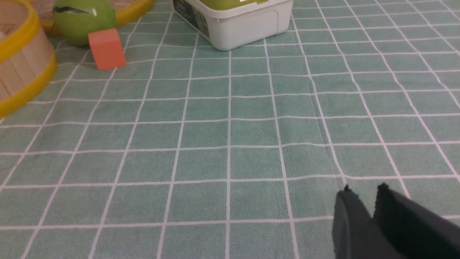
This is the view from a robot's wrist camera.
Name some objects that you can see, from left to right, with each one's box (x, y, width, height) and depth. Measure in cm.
yellow wooden basket: [0, 0, 58, 118]; 36.2 cm
green round fruit: [52, 0, 64, 47]; 41.2 cm
orange block: [88, 28, 38, 43]; 39.8 cm
white plastic container: [170, 0, 123, 51]; 41.1 cm

